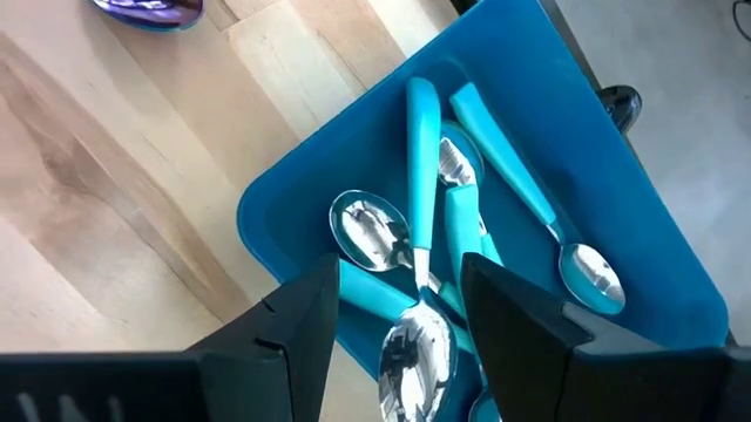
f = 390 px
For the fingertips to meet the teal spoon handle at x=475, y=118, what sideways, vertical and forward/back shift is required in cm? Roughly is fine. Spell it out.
Right: five centimetres, then up: three centimetres, then forward: fourteen centimetres.

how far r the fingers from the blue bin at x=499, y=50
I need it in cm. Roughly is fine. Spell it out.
Eighteen centimetres.

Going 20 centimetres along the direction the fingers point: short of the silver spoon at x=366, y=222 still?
No.

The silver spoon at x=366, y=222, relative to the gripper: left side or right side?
Left.

